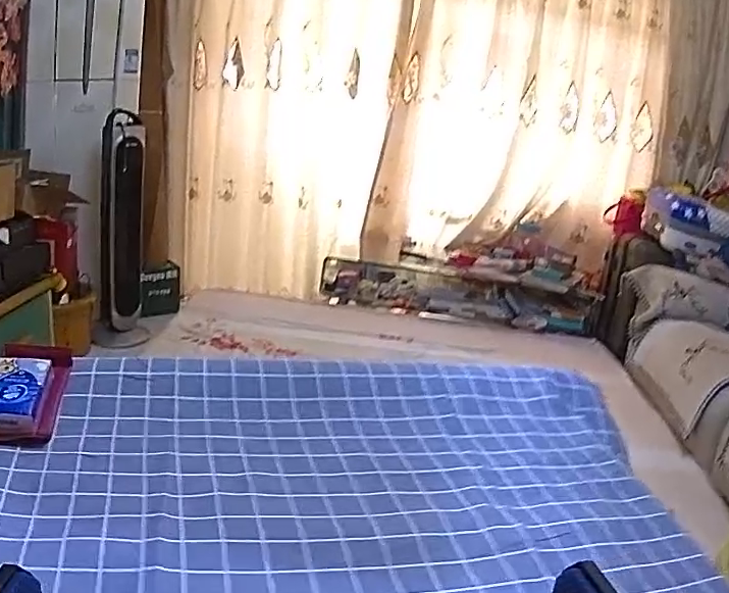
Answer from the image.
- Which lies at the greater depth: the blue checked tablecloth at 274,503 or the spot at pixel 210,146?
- the spot at pixel 210,146
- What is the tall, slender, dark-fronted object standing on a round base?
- It appears to be a tower fan or a similar upright appliance.
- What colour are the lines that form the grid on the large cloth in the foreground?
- White.
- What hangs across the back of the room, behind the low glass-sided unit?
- It is a set of patterned curtains with bright light coming through them.
